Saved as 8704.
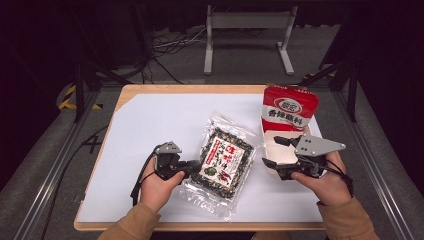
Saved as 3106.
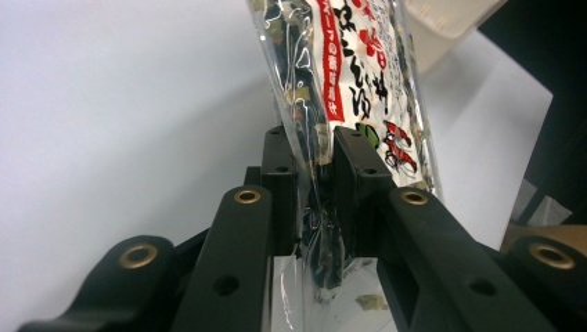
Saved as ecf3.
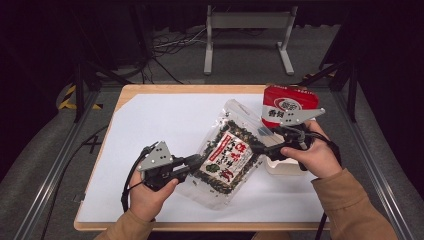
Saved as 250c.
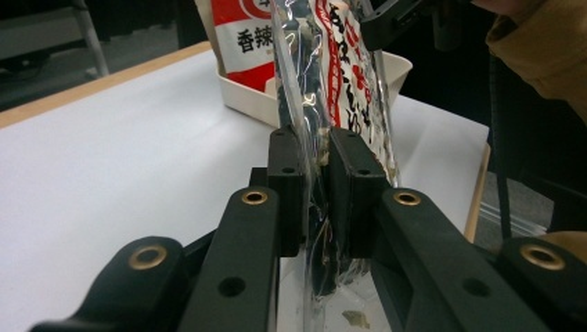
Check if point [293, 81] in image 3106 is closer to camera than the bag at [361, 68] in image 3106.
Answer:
Yes.
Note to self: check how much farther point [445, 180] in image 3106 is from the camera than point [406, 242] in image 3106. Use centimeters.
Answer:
17 cm.
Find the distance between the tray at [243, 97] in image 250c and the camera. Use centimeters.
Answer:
40 cm.
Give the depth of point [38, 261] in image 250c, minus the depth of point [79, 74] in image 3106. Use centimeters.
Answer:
7 cm.
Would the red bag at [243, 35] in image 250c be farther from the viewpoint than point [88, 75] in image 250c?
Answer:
No.
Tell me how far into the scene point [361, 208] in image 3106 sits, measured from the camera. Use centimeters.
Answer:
9 cm.
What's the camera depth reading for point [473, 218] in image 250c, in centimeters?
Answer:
32 cm.
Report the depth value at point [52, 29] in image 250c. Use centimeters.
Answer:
148 cm.
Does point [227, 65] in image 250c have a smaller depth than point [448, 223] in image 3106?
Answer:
No.
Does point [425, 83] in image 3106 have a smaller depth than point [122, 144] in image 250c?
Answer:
Yes.
